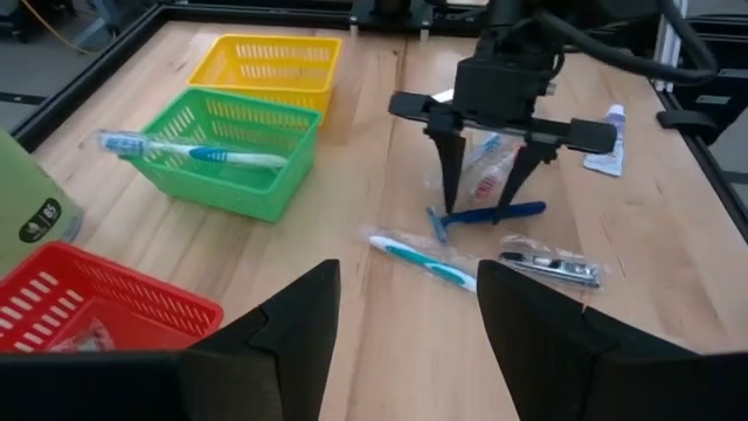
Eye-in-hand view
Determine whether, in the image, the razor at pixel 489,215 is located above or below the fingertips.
In the image, the razor at pixel 489,215 is above the fingertips.

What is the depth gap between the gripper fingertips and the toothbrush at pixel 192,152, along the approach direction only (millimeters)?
Roughly 246 mm ahead of the tips.

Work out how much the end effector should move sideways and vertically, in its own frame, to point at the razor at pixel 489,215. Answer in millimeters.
Move the gripper 93 mm right and 66 mm down.

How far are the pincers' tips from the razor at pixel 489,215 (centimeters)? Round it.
About 26 cm from the razor at pixel 489,215.

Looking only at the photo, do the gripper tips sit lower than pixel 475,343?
No.

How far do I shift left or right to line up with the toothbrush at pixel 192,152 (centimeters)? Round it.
It's 18 cm left.

